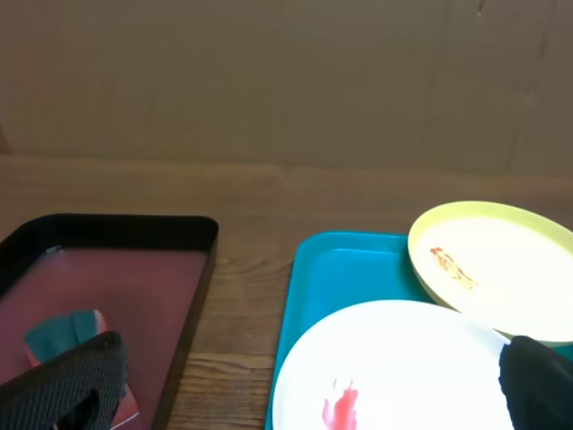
Is the right half of the image free of the part of the white plate at 398,356?
=> No.
To set a sponge in the opposite half of the image from the part of the white plate at 398,356, should the robot put it in the right or left half?
=> Left.
